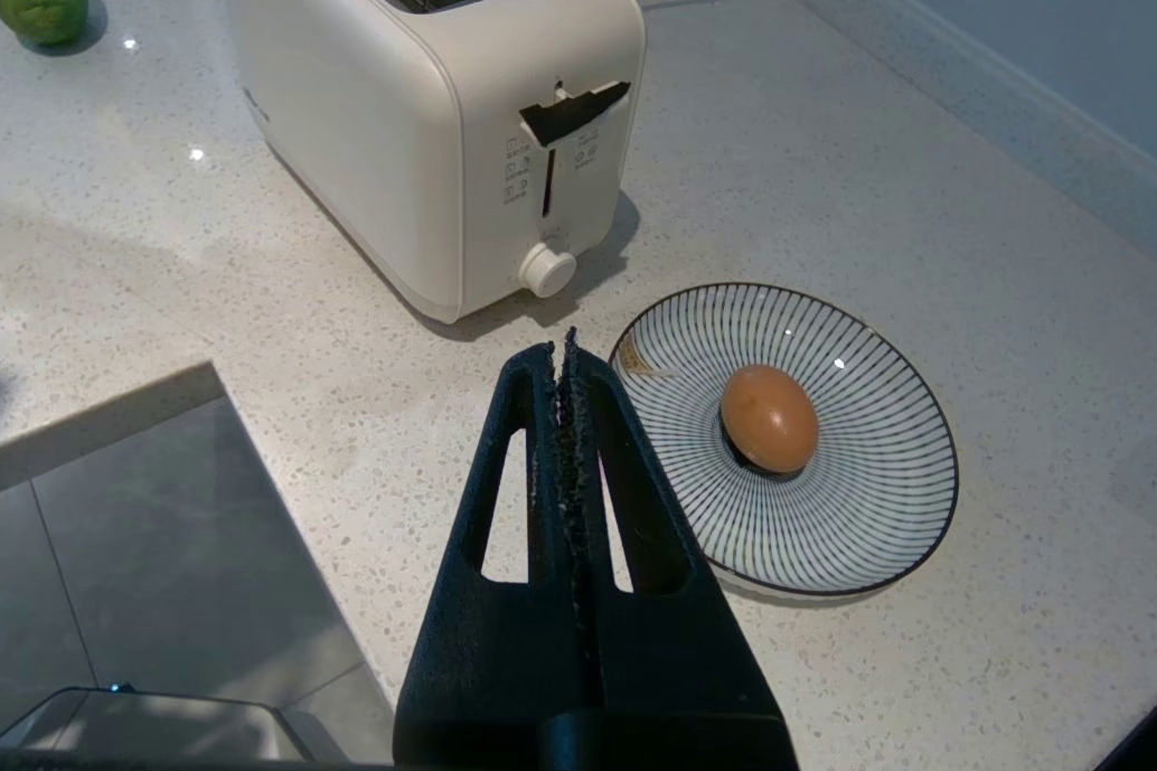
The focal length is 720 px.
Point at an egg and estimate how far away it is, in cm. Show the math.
Pixel: (770, 417)
Endpoints: (742, 368), (797, 471)
Apparent size = √((797 - 742)² + (471 - 368)²) = 117 px
True size ≈ 5.9 cm
Depth = focal length × true size / apparent size = 720 × 5.9 / 117 = 36.3 cm
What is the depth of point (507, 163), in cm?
31.9
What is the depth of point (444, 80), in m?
0.28
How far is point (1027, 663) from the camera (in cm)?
34.1
